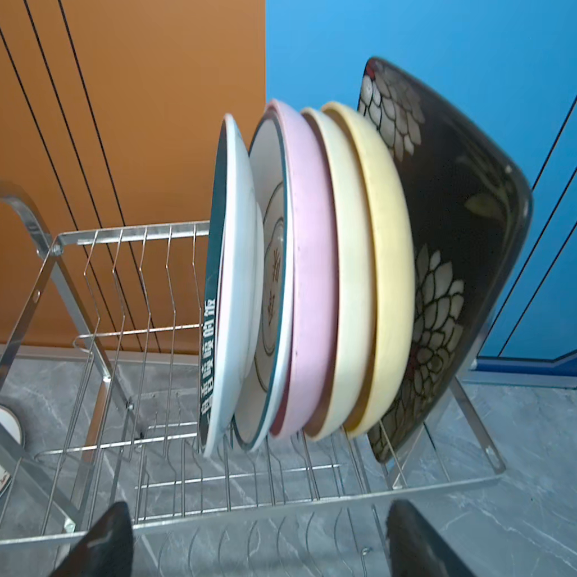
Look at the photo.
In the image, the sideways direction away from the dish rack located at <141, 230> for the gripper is right.
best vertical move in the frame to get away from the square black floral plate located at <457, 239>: down
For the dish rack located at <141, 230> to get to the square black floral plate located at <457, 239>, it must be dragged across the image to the right.
